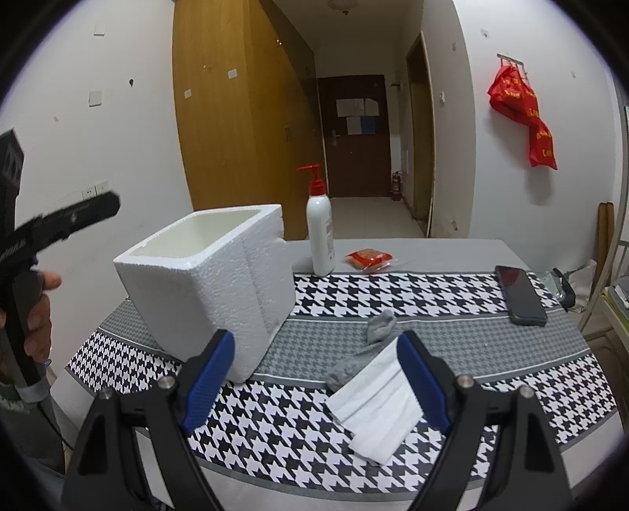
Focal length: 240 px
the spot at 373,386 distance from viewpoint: 0.222 metres.
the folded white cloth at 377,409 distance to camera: 0.202 metres.
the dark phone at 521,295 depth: 0.300 metres.
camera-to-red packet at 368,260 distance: 0.442 metres.
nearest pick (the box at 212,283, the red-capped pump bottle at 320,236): The box.
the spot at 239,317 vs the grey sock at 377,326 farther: The grey sock at 377,326.
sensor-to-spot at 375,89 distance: 2.866 metres.
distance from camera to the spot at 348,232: 2.578 metres.
